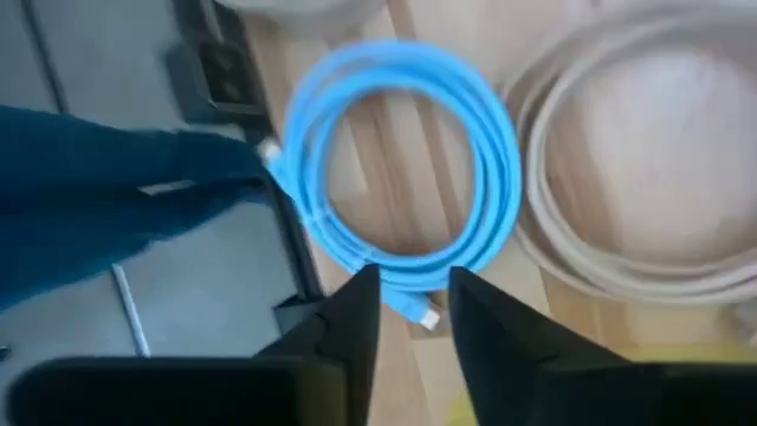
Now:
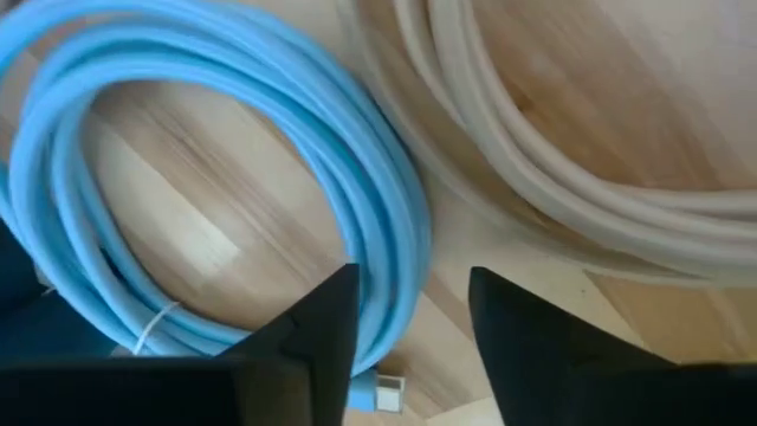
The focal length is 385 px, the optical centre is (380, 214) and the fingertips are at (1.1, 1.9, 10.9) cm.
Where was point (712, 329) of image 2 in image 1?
[585, 314]
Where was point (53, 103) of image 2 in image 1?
[343, 93]
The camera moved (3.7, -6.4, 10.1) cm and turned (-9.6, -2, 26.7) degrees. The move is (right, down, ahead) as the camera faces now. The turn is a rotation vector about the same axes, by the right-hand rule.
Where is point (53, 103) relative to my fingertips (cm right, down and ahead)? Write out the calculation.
Same point in image 1: (343, 93)
Lens distortion: small
With the camera's turn undone = (343, 93) rotated by (9.6, 2, -26.7) degrees = (285, 50)
Disparity in x = 285 − 53 = 232 px
Pixels from centre = 285 − 380 = -95 px
Depth = (focal length × move right − pixels from centre × move ahead) ÷ disparity = (385 × 3.7 − (-95) × 10.1) ÷ 232 = (1424.5 − (-959.5)) ÷ 232 = 2384 ÷ 232 = 10.3 cm
Right of the camera ≈ -8.9 cm
Down from the camera ≈ -3.0 cm
Offset = (right, down, depth) − fingertips = (-8.9, -3.0, 10.3) − (1.1, 1.9, 10.9) = (-10.0, -4.9, -0.6) cm
Between the fingers? no
